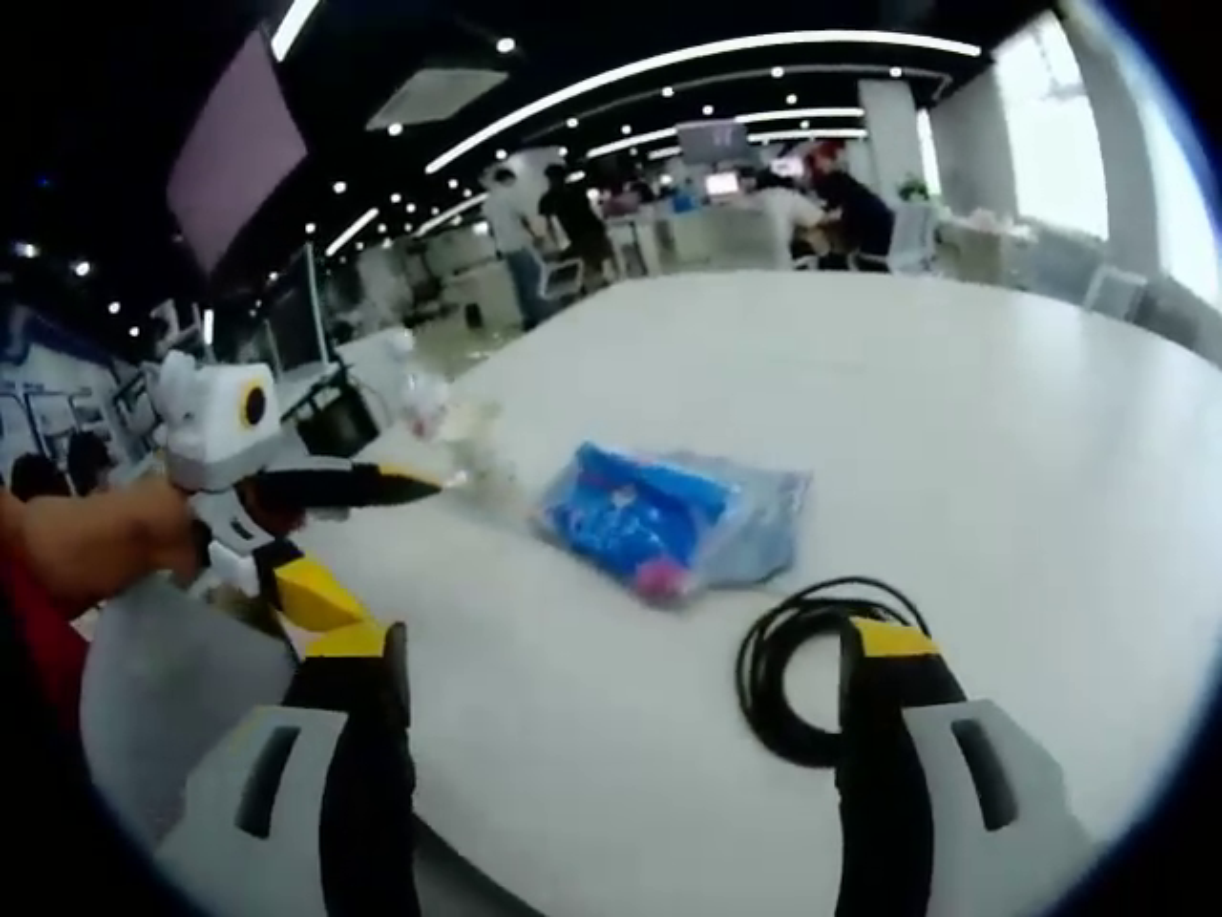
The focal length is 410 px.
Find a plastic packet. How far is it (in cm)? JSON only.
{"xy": [642, 516], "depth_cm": 28.1}
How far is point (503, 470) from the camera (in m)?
0.373
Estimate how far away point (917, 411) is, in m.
0.338
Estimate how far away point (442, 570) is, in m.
0.320
